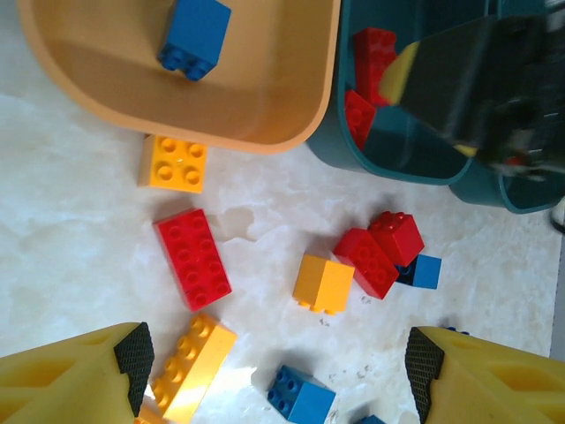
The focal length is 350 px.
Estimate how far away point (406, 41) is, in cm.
34.8
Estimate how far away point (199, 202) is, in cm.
25.1
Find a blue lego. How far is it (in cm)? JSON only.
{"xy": [194, 35], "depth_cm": 20.7}
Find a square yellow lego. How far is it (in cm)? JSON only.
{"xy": [174, 163], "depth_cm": 20.2}
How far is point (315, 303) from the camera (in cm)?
27.0
